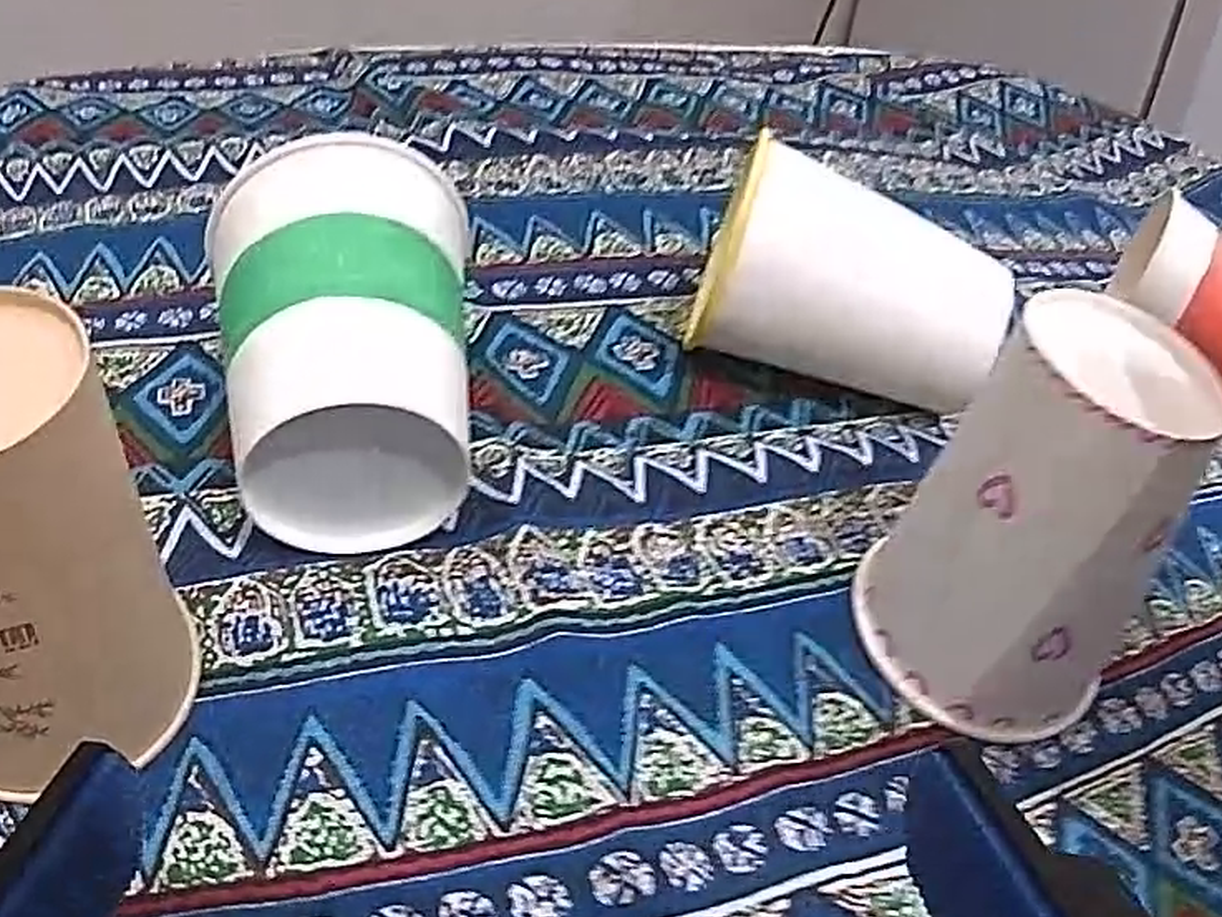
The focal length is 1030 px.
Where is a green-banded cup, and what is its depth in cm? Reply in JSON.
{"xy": [344, 367], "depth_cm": 21.5}
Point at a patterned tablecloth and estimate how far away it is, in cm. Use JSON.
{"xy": [523, 889], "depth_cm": 18.8}
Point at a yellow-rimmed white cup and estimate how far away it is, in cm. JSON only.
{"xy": [854, 300], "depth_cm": 28.3}
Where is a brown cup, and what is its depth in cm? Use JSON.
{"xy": [9, 541], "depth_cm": 15.1}
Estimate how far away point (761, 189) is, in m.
0.28
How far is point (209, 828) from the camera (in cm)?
18.9
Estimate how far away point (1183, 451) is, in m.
0.17
